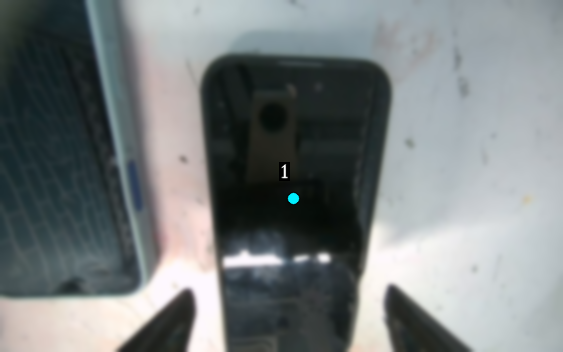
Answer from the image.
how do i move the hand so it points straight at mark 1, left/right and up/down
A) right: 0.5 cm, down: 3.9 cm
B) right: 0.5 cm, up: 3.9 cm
B) right: 0.5 cm, up: 3.9 cm
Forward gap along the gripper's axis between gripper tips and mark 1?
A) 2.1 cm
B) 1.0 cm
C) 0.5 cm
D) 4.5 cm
A) 2.1 cm
